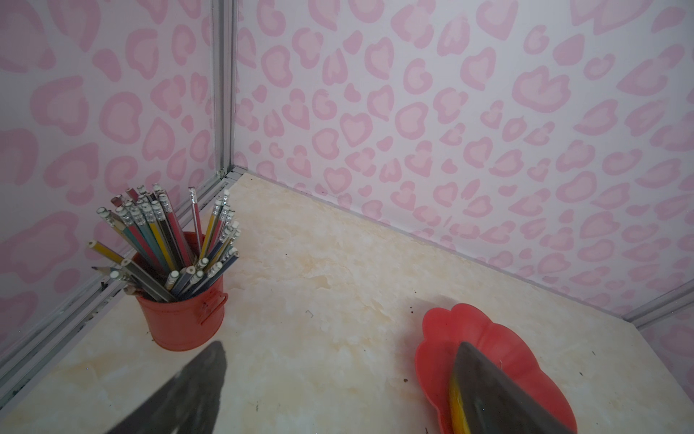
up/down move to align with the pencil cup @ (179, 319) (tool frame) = Down 12.9 centimeters
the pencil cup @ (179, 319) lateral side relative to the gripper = Left
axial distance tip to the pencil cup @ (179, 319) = 13.5 centimeters
